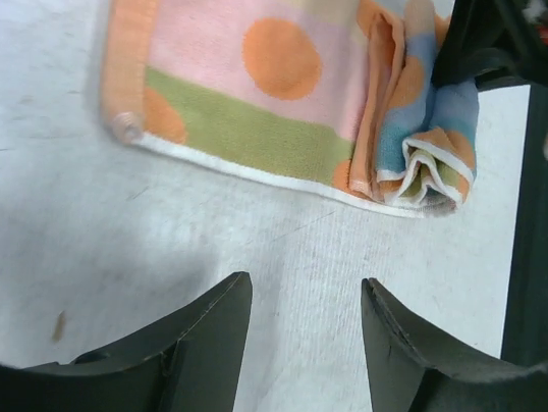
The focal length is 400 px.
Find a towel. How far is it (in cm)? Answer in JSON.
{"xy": [291, 89], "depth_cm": 23.1}
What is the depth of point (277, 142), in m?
0.225
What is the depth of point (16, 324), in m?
0.156
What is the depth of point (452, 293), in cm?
32.3
